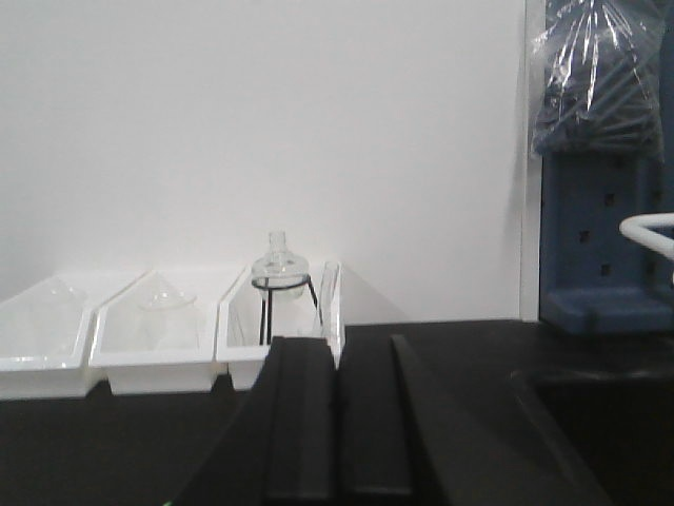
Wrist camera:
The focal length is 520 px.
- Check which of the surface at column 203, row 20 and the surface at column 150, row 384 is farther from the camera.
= surface at column 203, row 20
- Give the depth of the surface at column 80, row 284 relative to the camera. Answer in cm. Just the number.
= 85
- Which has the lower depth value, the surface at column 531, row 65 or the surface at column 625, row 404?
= surface at column 625, row 404
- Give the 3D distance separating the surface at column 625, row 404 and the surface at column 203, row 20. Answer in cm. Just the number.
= 78
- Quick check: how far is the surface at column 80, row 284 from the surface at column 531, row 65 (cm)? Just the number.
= 78
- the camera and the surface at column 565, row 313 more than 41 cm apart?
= Yes.
